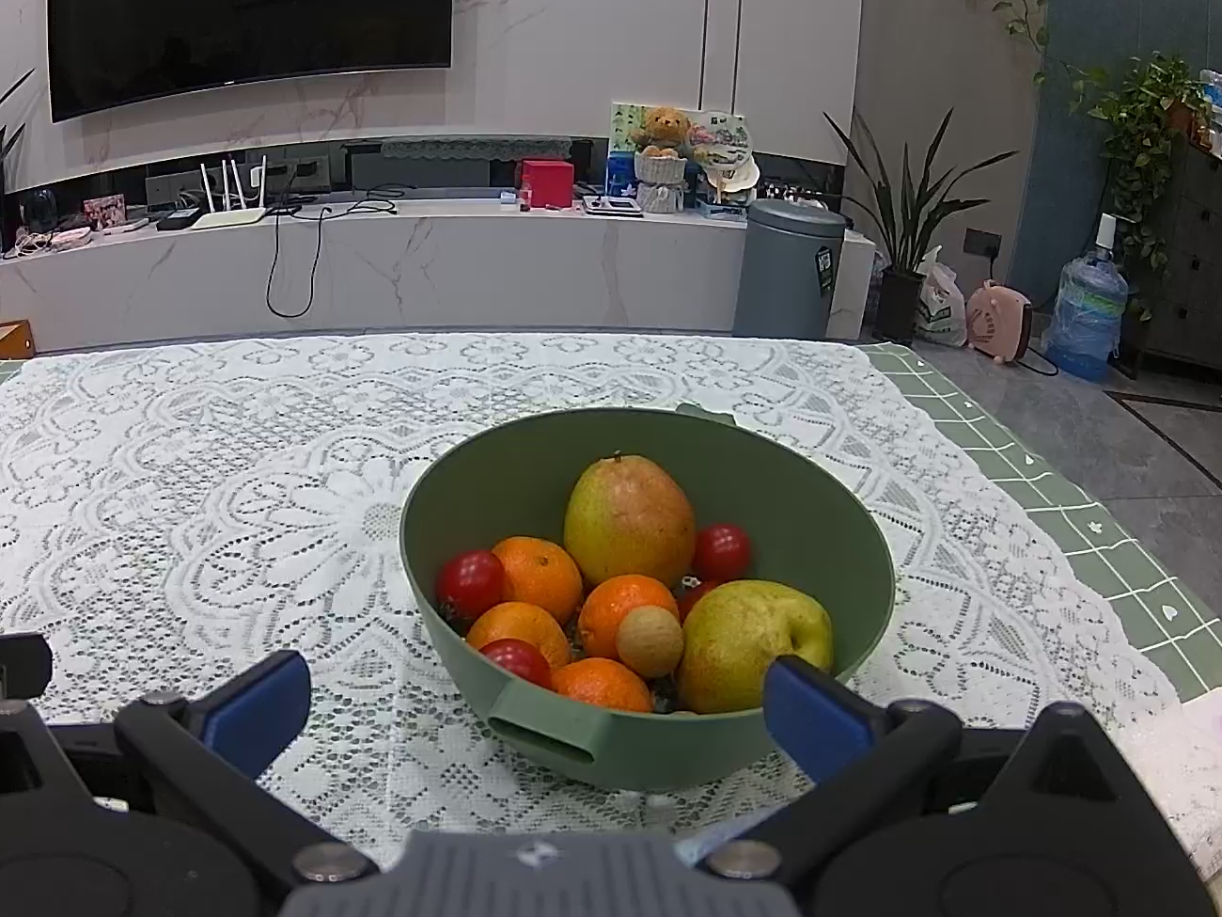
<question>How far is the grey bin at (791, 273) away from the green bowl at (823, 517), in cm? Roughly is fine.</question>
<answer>That's roughly 147 centimeters.</answer>
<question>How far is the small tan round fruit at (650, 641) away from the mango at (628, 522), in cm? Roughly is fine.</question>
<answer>That's roughly 7 centimeters.</answer>
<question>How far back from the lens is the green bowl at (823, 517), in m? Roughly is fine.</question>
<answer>The depth is 0.31 meters.</answer>
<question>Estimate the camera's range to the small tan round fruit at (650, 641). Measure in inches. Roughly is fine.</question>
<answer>I'd estimate 10 inches.</answer>
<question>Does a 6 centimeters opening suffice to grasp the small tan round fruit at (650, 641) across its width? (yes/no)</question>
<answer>Yes.</answer>
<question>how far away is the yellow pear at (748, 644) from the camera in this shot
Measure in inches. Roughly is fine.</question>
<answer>That's 10 inches.</answer>
